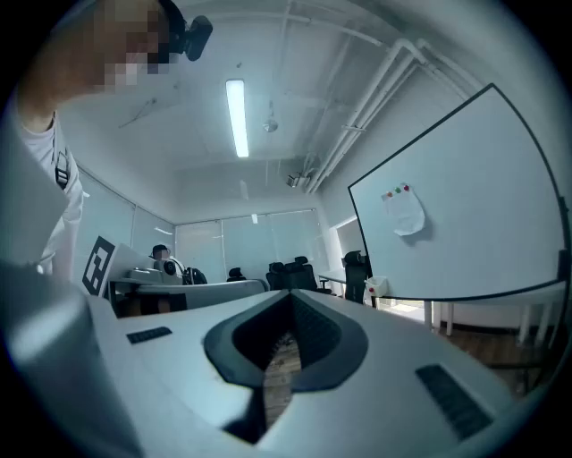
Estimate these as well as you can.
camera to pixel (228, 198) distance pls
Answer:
Its depth is about 118.6 inches.
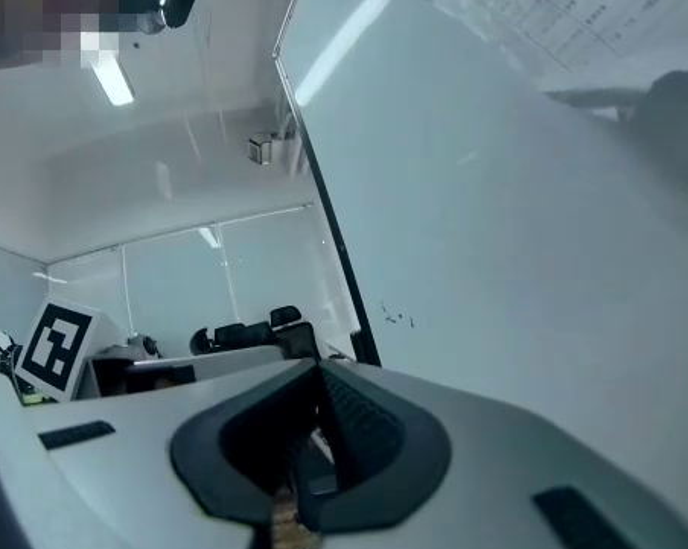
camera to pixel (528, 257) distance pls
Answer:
Its depth is about 5.1 inches.
